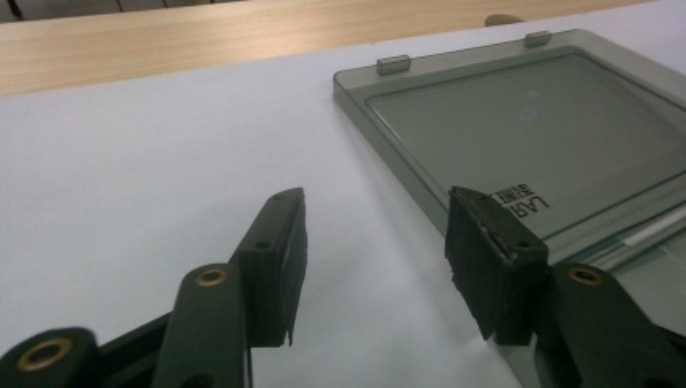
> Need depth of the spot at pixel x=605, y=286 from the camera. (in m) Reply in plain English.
The spot at pixel x=605, y=286 appears at a camera distance of 0.062m.
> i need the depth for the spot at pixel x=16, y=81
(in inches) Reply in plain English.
The camera sees the spot at pixel x=16, y=81 at a depth of 7.8in.
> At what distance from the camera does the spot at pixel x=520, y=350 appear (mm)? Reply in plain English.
From the viewpoint of this photo, the spot at pixel x=520, y=350 is 122mm away.
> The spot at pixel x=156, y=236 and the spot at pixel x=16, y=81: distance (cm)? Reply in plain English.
Taking depth into account, the spot at pixel x=156, y=236 and the spot at pixel x=16, y=81 are 15.2cm apart.
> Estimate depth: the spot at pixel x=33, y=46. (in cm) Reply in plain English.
The distance between the lens and the spot at pixel x=33, y=46 is 21.7cm.
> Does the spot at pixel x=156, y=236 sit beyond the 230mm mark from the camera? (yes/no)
No.
